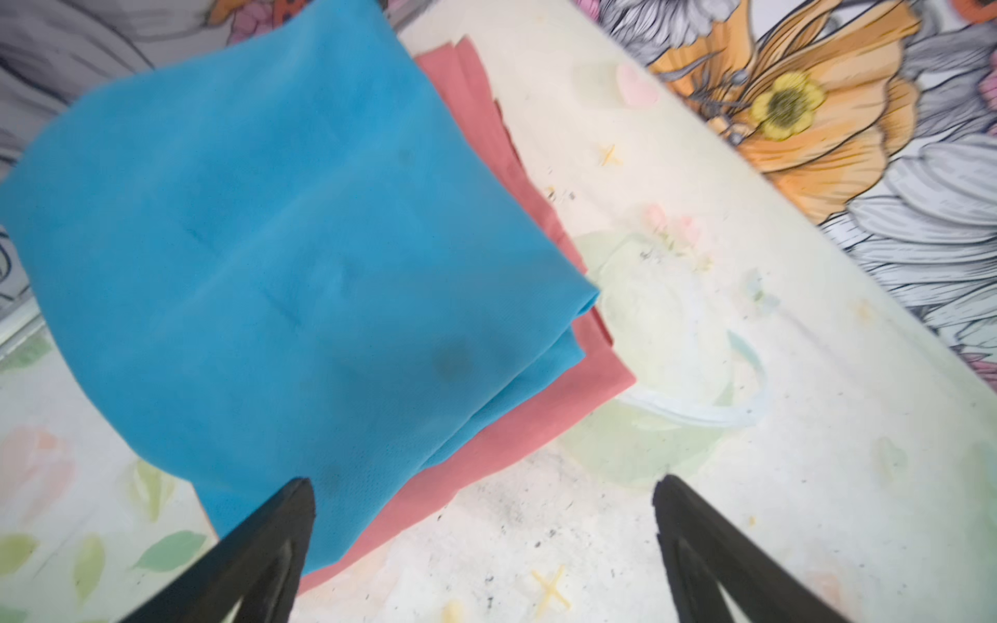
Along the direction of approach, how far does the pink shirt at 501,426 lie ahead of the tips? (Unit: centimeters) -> 7.3 cm
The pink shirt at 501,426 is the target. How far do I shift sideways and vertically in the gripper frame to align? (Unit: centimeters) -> right by 1.0 cm, down by 4.8 cm
